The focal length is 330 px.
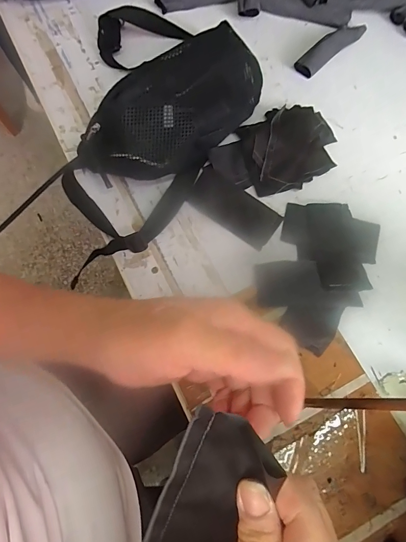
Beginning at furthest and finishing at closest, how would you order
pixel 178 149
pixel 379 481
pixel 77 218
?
pixel 77 218
pixel 178 149
pixel 379 481

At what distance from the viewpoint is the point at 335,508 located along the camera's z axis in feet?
1.004

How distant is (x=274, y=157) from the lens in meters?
0.423

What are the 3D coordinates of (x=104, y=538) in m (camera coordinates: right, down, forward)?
(-0.084, 0.228, 0.285)

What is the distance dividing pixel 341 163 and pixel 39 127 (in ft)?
4.341

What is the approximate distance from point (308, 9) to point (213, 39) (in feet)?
0.686

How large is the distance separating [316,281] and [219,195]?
157 millimetres

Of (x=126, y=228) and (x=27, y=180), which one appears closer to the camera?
(x=126, y=228)

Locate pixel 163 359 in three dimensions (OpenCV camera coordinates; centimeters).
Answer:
(-1.8, 4.1, 15.6)

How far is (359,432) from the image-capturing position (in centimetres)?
32.6

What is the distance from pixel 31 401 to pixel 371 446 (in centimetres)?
32.0

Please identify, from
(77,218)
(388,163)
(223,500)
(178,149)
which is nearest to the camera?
(223,500)

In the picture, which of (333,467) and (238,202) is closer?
(333,467)

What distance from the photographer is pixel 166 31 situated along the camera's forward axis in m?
0.508

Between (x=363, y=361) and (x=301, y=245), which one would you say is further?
(x=301, y=245)

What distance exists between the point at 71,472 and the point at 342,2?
28.53 inches

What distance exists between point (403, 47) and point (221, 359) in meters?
0.628

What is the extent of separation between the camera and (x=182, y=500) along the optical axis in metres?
0.182

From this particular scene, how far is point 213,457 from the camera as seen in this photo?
0.561 feet

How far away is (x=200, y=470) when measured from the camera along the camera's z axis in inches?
6.88

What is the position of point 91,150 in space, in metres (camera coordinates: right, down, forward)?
(-0.128, -0.138, 0.385)

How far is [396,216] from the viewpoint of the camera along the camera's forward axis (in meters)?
0.425

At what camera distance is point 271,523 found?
0.157m
